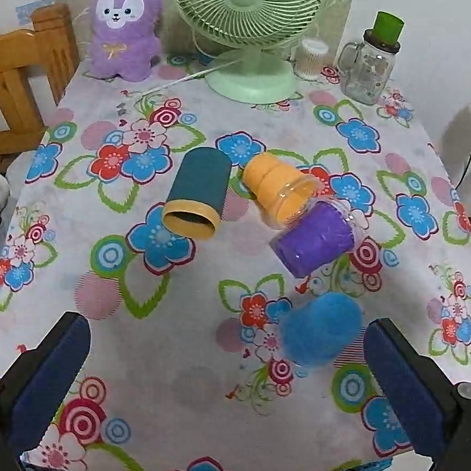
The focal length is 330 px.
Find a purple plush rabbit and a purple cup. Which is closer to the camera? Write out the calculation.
Purple plush rabbit: pixel (127, 7), depth: about 46.4 cm
Purple cup: pixel (318, 237), depth: about 34.3 cm
Comparison: 34.3 < 46.4
Closer to the camera: purple cup
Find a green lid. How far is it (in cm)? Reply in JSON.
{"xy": [387, 27], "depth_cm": 45.2}
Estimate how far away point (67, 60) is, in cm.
56.0
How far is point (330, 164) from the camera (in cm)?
48.2
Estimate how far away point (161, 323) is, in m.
0.336
